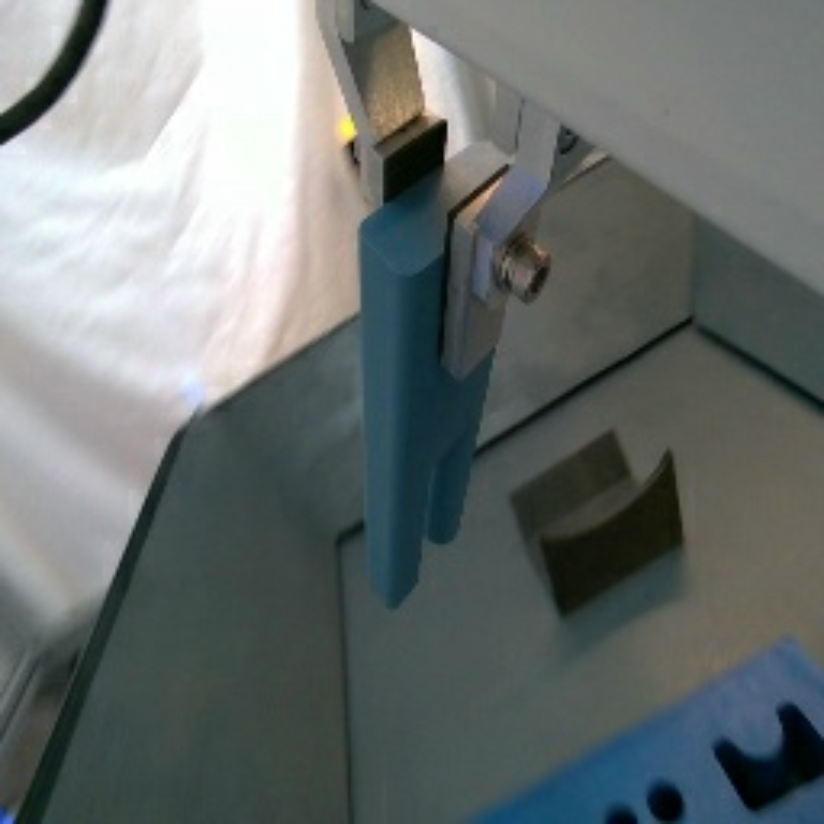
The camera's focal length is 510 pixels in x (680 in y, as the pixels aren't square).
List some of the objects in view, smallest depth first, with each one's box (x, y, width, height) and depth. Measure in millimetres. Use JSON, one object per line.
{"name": "blue board with holes", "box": [476, 641, 348, 183], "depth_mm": 278}
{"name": "gray curved bracket", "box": [512, 431, 170, 184], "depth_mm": 416}
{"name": "white cloth", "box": [0, 0, 489, 621], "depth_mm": 703}

